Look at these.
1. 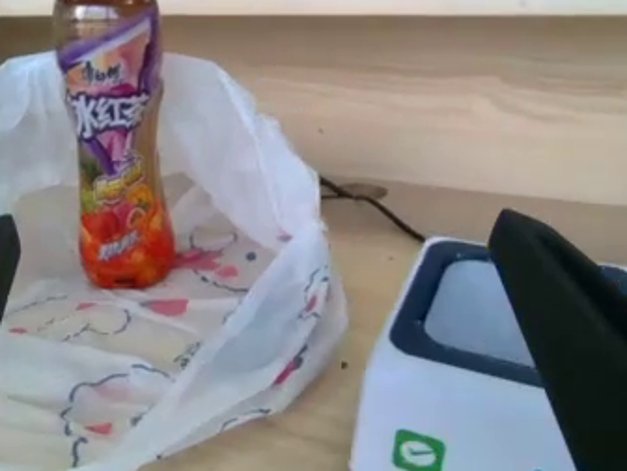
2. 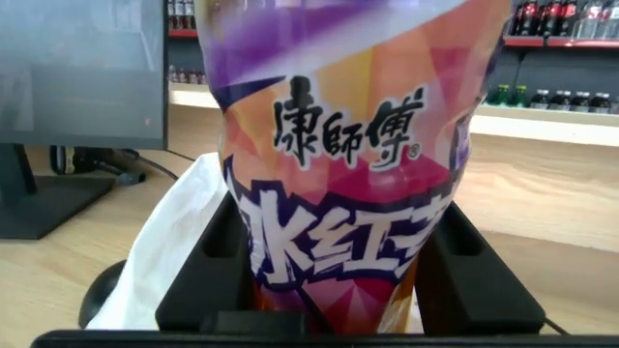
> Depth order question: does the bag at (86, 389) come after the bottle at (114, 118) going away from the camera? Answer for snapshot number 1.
No.
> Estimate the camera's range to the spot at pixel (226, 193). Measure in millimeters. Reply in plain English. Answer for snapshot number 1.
Roughly 455 mm from the viewpoint.
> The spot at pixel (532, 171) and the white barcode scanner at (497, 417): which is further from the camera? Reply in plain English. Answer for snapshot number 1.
The farther one is the spot at pixel (532, 171).
